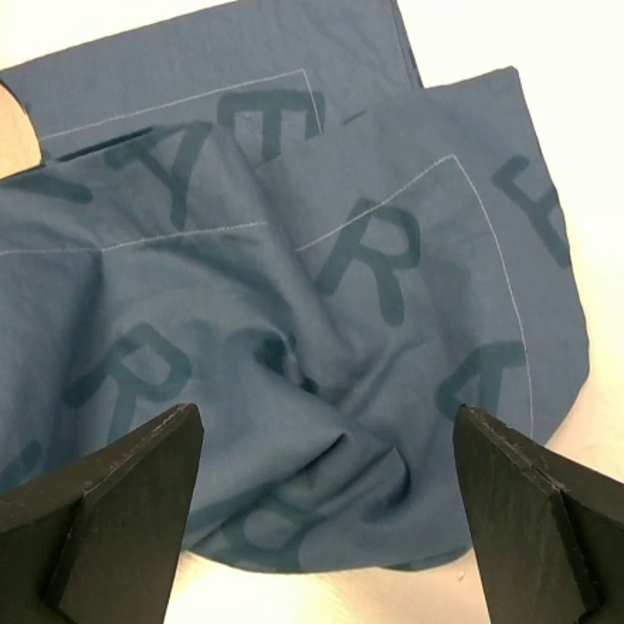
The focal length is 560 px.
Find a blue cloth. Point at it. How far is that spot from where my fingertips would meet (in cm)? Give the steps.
Where the fingertips would meet: pixel (324, 416), depth ≈ 14.9 cm
Blue cloth: pixel (365, 282), depth ≈ 27.5 cm
Forward = object depth − fingertip depth = 27.5 − 14.9 = 12.6 cm
Right of the fingertips ≈ 2.0 cm
Down from the fingertips ≈ -4.8 cm
Distance = √(forward² + right² + down²) = √(12.6² + 2.0² + (-4.8)²) = 13.6 cm
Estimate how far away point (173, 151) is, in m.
0.267
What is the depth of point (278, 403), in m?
0.239
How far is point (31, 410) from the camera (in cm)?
24.2
